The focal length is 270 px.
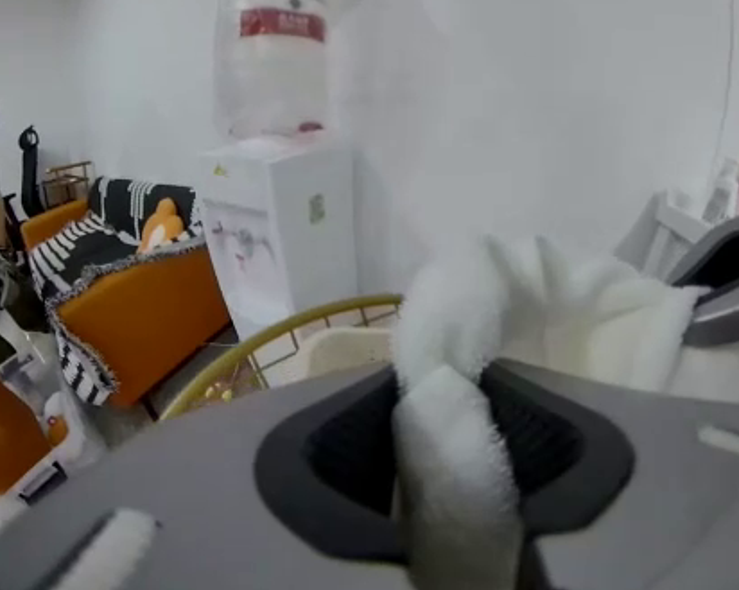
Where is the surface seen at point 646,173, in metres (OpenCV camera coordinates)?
(0.631, -0.249, 0.367)

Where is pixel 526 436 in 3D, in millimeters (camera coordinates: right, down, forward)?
(48, 50, 78)

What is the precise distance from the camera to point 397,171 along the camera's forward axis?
634 millimetres

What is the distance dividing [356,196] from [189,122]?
839 millimetres

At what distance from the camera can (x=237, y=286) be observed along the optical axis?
71.2cm

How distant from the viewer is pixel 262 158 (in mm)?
449

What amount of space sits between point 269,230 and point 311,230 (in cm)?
10.1

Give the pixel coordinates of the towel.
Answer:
[451, 490]

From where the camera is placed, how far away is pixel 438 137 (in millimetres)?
543

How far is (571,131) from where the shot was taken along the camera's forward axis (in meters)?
0.41

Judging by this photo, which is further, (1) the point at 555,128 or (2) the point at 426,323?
(1) the point at 555,128

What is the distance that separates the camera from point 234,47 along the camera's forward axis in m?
0.38

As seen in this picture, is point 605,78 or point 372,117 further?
point 372,117

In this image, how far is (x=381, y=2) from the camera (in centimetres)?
40.3

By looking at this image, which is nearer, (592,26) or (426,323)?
(426,323)

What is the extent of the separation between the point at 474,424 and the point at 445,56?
67.2cm

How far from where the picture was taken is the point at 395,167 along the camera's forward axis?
24.84 inches

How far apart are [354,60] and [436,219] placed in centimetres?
47.1
